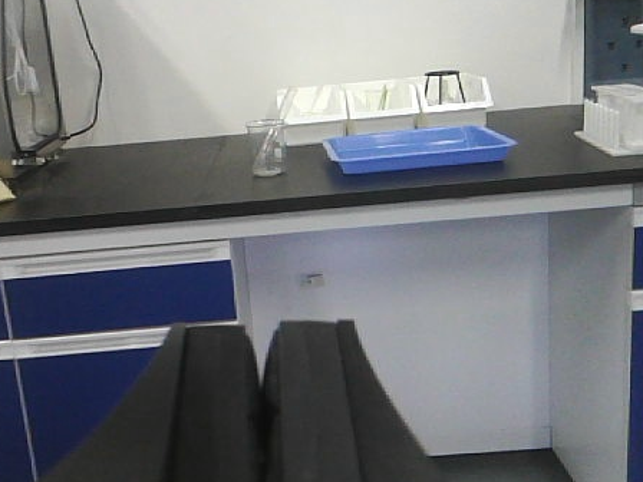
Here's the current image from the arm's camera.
<question>I'd like the distance from the camera to the spot at pixel <548, 337>. (Unit: m)</question>
<answer>Around 1.63 m.</answer>
<question>How far from the camera would you say the spot at pixel <559, 165> is? (Unit: m)</question>
<answer>Around 1.21 m.</answer>
<question>Next: the spot at pixel <553, 98> or the spot at pixel <612, 178>, which is closer to the camera?</question>
<answer>The spot at pixel <612, 178>.</answer>
